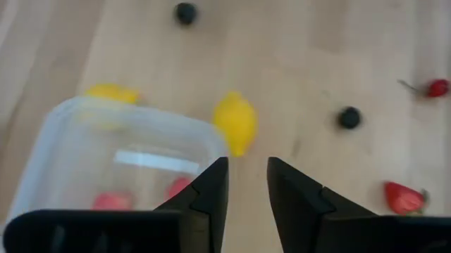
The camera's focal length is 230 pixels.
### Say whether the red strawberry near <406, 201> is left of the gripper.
Nope.

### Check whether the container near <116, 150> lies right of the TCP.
Nope.

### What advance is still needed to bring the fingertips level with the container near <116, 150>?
105 mm more.

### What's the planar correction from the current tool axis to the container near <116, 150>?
You'd move 119 mm left and 41 mm down.

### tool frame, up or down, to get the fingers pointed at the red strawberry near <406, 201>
The gripper should go down.

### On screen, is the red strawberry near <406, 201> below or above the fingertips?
The red strawberry near <406, 201> appears below the fingertips in the picture.

